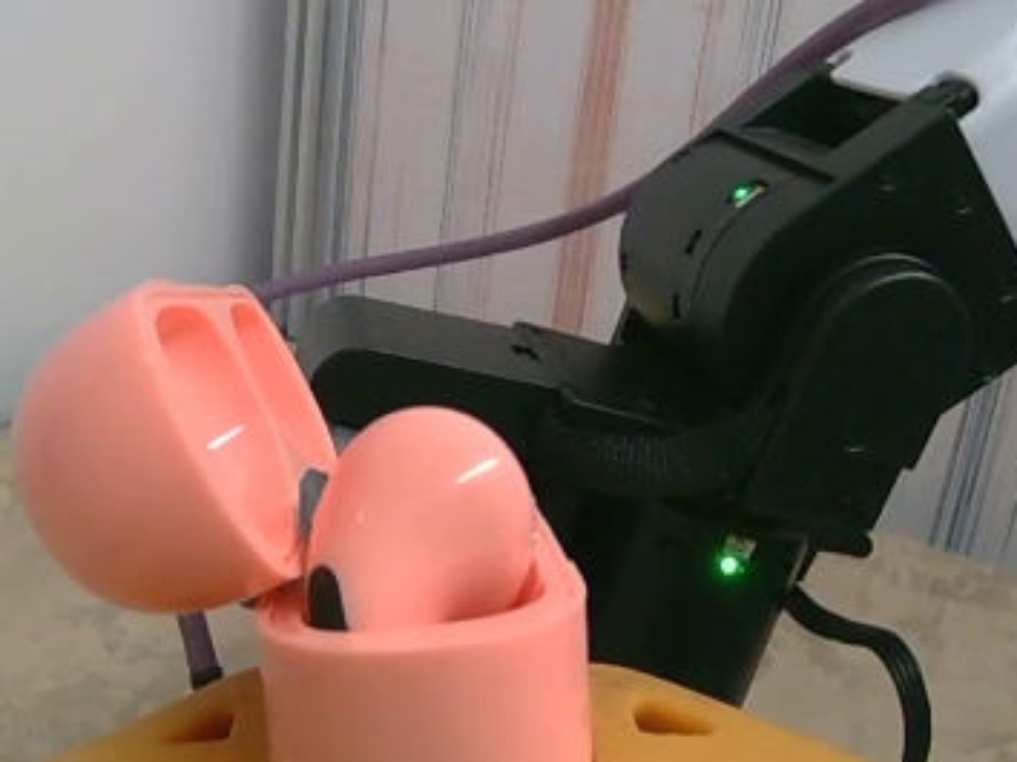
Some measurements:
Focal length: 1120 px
Prompt: If a robot mixed up left and right and fetched what it thought was the left one of the lid and the earbud at [426, 516] in this image, which would it bring, the lid or the earbud at [426, 516]?
A: the earbud
B: the lid
Response: A

Prompt: In the camera image, which one lacks the other on its left side: the lid or the earbud at [426, 516]?
A: the lid
B: the earbud
Response: A

